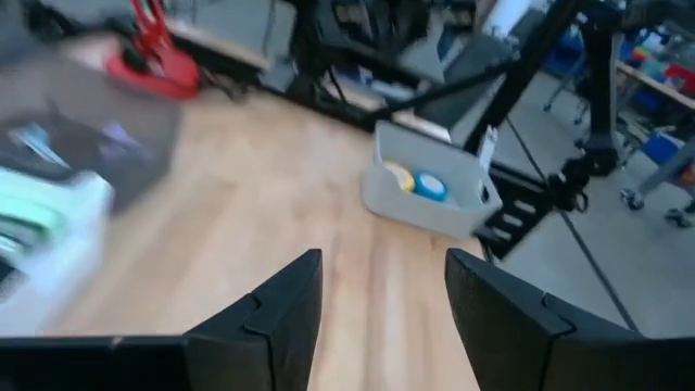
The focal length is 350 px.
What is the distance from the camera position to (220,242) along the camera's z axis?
1.262 ft

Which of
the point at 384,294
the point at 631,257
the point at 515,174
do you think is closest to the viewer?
the point at 384,294

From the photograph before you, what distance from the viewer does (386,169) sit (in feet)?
1.578

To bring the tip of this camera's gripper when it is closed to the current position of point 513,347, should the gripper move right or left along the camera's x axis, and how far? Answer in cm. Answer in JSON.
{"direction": "right", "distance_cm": 2.3}

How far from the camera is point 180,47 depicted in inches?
26.57

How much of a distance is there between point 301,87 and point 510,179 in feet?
1.565

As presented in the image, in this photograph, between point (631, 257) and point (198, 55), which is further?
point (631, 257)

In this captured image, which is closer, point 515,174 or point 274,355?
point 274,355

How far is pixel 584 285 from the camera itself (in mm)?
2202

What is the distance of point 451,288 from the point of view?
0.331 ft

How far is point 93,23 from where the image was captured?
1.992 ft

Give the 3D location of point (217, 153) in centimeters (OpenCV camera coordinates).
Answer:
(-18.7, -6.4, 49.4)

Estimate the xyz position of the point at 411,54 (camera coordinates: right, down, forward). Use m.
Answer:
(0.178, -0.422, 1.027)

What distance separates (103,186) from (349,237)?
10.87 inches

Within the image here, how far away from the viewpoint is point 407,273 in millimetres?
455

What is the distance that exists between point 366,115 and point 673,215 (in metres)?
4.351

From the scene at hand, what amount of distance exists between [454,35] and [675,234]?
4.278m

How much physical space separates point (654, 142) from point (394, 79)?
4112 millimetres

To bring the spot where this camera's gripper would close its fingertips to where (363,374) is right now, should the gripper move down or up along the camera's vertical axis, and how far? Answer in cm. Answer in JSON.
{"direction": "down", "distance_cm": 14.6}

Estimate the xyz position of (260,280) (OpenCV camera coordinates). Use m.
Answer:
(-0.094, 0.085, 0.367)

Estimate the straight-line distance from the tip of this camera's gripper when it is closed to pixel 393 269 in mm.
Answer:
350

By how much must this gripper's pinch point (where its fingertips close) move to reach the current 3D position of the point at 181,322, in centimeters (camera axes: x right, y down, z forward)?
(-15.7, 8.9, 19.6)

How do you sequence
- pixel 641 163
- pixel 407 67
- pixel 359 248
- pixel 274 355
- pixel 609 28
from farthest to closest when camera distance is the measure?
pixel 641 163 > pixel 407 67 > pixel 609 28 > pixel 359 248 > pixel 274 355

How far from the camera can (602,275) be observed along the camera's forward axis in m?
2.360

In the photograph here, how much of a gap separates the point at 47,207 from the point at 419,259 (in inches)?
16.09

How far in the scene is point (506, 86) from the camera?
0.638m

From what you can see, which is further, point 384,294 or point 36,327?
point 384,294
